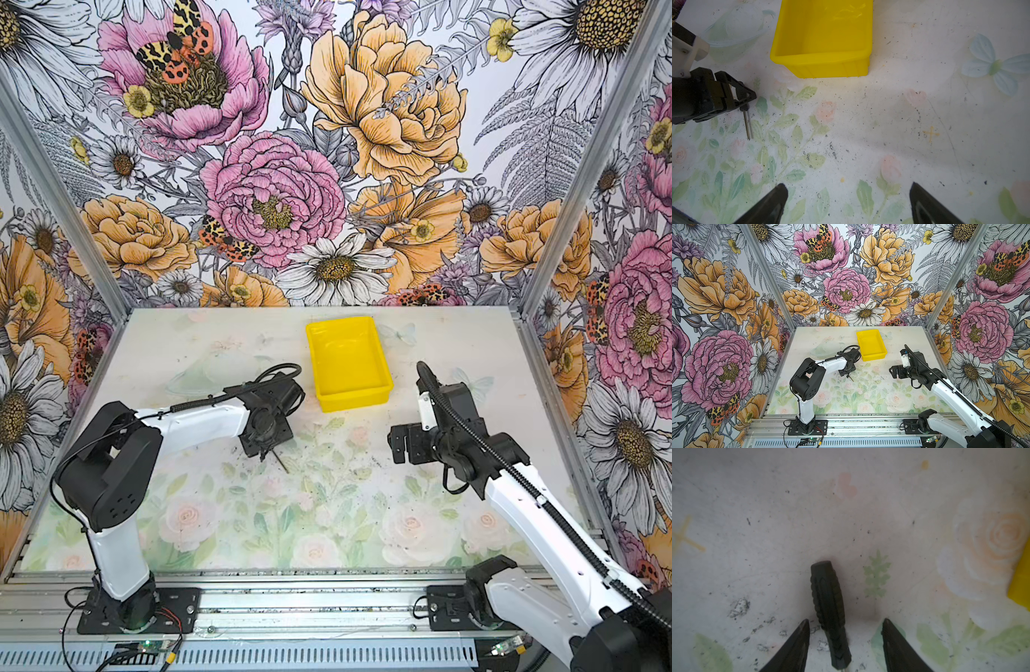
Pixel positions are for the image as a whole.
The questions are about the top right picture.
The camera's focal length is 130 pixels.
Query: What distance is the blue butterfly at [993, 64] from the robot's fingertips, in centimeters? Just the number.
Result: 30.8
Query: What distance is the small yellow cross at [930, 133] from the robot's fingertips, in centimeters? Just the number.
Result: 18.6
